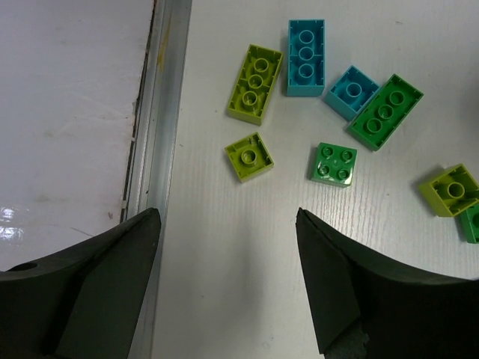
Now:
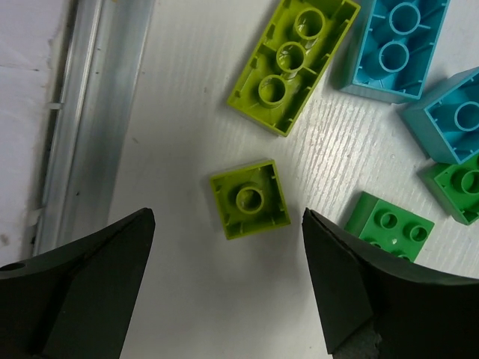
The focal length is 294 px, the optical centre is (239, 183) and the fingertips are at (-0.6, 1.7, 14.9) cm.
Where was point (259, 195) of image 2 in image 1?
[253, 152]
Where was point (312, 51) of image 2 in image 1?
[266, 78]
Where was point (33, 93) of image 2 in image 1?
[125, 129]
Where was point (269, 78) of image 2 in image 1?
[246, 93]
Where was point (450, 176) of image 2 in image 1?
[362, 126]
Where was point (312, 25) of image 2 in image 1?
[263, 66]
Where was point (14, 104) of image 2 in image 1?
[115, 137]
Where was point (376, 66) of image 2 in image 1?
[299, 77]
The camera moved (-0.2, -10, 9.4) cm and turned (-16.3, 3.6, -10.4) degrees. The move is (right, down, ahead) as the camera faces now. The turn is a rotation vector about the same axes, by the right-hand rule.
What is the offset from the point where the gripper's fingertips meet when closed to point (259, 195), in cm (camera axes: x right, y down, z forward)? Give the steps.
Match in image 1: (253, 152)
Lens distortion: small
Corrected for the turn = (253, 152) rotated by (16.3, -3.6, 10.4) degrees = (249, 65)
Disparity in y = 65 - 195 = -130 px
Pixels from centre = 65 - 183 = -118 px
Depth = (focal length · move down - pixels from centre · move ahead) / disparity = (294 · (-10) - (-118) · 9.4) / (-130) = (-2940 - (-1109.2)) / (-130) = -1830.8 / (-130) = 14.1 cm
Right of the camera = (x - centre x) · depth / focal length = (259 - 239) · 14.1 / 294 = 1.0 cm
Down from the camera = (y - centre y) · depth / focal length = (195 - 183) · 14.1 / 294 = 0.6 cm
From the fingertips = (right, down, depth) - fingertips = (1.0, 0.6, 14.1) - (-0.6, 1.7, 14.9) = (1.6, -1.1, -0.8) cm
Would the fingertips close on that exact spot? maybe
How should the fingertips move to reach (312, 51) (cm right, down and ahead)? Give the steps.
Match in image 1: (266, 78)
Lens distortion: small
Corrected for the turn = (266, 78) rotated by (16.3, -3.6, 10.4) degrees = (280, -22)
Disparity in y = -22 - 51 = -73 px
Pixels from centre = -22 - 183 = -205 px
Depth = (focal length · move down - pixels from centre · move ahead) / disparity = (294 · (-10) - (-205) · 9.4) / (-73) = (-2940 - (-1927)) / (-73) = -1013 / (-73) = 13.9 cm
Right of the camera = (x - centre x) · depth / focal length = (312 - 239) · 13.9 / 294 = 3.5 cm
Down from the camera = (y - centre y) · depth / focal length = (51 - 183) · 13.9 / 294 = -6.2 cm
From the fingertips = (right, down, depth) - fingertips = (3.5, -6.2, 13.9) - (-0.6, 1.7, 14.9) = (4.1, -7.9, -1.0) cm
Would the fingertips close on that exact spot? no
